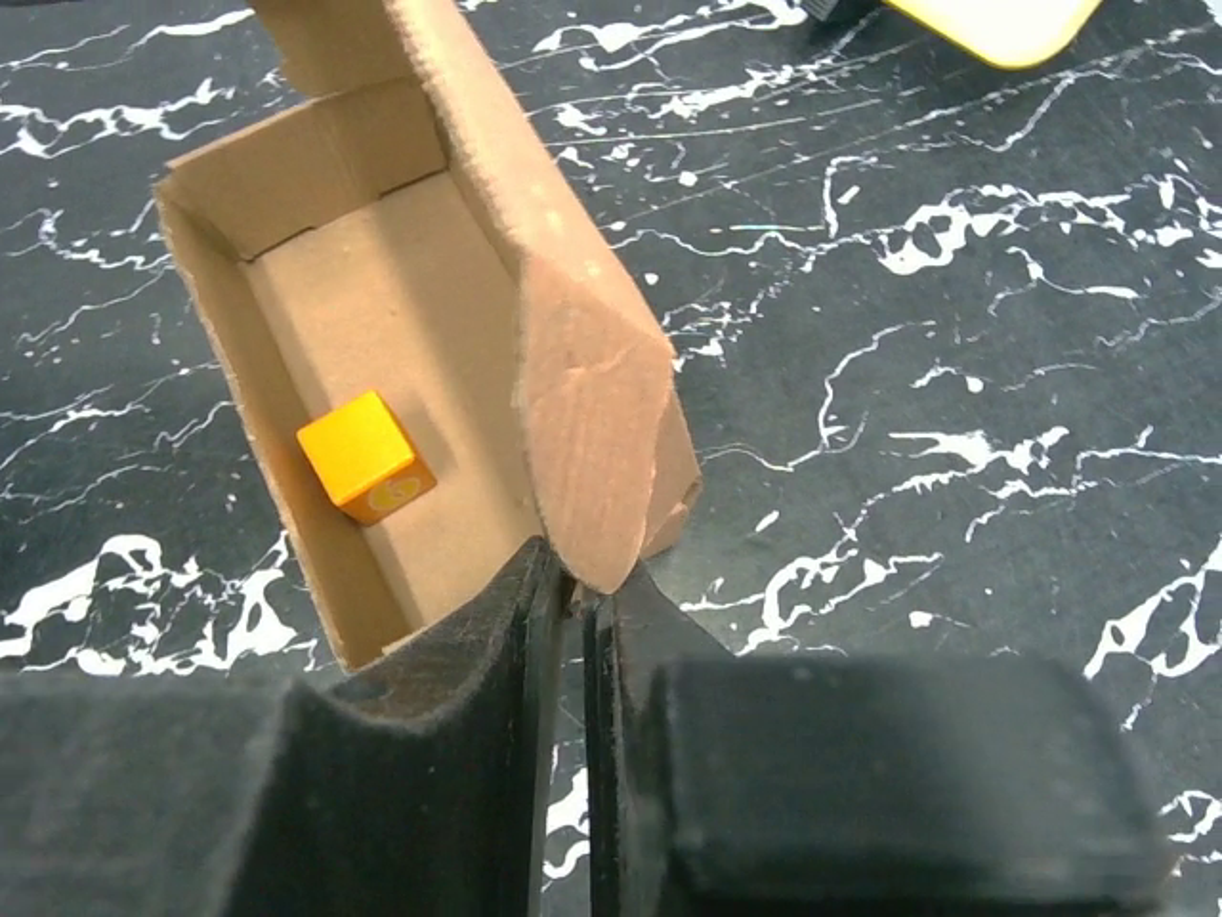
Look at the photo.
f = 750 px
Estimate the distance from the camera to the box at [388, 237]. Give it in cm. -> 29.1 cm.
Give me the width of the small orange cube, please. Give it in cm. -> 3.0 cm.
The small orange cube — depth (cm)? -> 23.1 cm.
